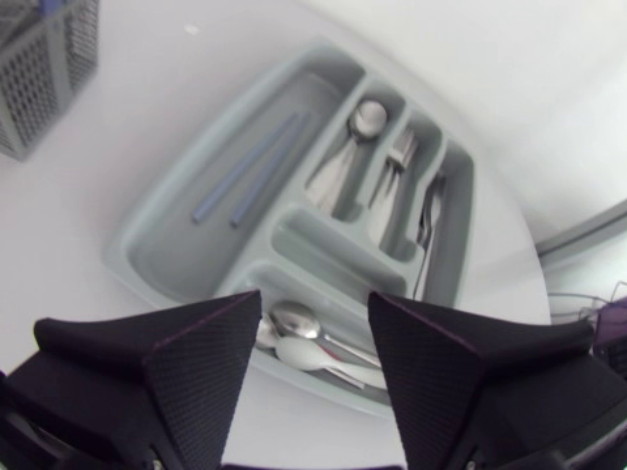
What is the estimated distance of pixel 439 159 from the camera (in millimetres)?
336

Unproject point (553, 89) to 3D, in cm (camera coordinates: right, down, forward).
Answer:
(50.3, -29.8, 41.3)

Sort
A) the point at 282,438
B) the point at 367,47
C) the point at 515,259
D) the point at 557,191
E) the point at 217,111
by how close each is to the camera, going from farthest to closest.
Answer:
1. the point at 557,191
2. the point at 367,47
3. the point at 515,259
4. the point at 217,111
5. the point at 282,438

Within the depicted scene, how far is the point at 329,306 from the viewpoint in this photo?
22.1cm

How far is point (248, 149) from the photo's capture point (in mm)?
277

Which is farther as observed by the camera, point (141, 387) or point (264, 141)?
point (264, 141)

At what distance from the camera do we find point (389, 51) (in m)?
0.51

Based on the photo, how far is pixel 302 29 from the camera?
16.49 inches

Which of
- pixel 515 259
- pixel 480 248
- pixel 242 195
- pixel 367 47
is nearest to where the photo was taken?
pixel 242 195

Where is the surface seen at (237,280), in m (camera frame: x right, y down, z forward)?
(-0.050, 0.030, 0.191)

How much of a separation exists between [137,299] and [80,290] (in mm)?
48

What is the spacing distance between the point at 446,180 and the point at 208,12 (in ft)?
1.46

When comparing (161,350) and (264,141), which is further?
(264,141)

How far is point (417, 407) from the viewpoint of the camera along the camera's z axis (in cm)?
7.6

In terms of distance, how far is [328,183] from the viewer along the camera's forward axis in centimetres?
30.0

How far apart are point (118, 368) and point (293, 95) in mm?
348

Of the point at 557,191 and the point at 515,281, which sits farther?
the point at 557,191

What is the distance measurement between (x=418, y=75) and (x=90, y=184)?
1.995 ft

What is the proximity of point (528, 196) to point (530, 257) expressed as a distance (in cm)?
29.2

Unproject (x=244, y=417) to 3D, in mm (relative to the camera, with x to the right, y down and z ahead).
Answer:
(-52, 138, 190)

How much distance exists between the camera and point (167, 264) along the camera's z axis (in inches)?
8.16

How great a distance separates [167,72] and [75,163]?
15.2 centimetres

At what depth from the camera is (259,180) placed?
26.8cm
